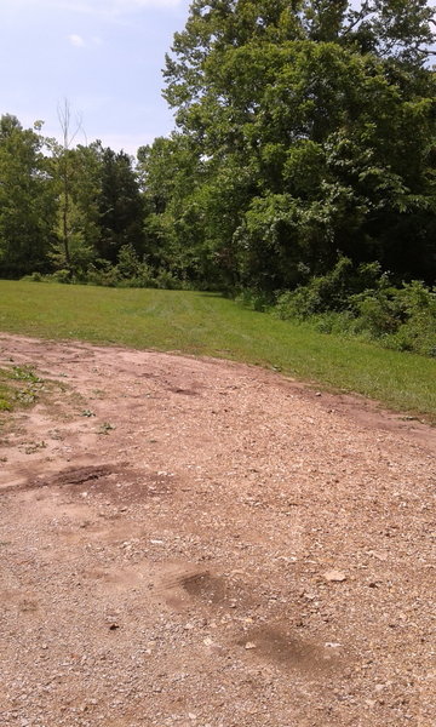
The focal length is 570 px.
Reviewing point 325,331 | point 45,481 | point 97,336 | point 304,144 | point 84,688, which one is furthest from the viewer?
point 304,144

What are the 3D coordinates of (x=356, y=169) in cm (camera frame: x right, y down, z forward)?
(554, -777, 2261)

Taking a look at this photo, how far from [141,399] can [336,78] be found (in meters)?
20.5

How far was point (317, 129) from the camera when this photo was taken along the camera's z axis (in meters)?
25.5

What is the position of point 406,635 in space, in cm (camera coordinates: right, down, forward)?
(118, 170, 354)

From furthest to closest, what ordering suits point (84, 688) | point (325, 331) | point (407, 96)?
point (407, 96) > point (325, 331) > point (84, 688)

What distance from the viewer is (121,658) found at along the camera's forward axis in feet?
10.5

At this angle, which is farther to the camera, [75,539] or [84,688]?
[75,539]

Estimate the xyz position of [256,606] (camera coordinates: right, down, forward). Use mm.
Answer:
(255, 1624, 3785)

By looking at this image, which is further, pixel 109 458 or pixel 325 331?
pixel 325 331

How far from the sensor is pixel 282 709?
2.87m

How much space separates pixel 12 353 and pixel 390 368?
28.0 feet

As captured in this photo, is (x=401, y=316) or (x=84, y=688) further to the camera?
(x=401, y=316)

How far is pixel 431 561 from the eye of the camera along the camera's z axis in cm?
447

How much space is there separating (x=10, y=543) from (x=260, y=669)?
2244 millimetres

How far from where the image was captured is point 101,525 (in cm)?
477

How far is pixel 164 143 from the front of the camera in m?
36.2

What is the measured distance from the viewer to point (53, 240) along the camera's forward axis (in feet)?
167

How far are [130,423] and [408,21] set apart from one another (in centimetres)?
3230

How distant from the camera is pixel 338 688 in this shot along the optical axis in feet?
10.00

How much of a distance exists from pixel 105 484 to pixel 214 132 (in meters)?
28.0

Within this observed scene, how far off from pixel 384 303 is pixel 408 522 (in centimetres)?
1410

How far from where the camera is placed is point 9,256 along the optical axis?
49875 mm
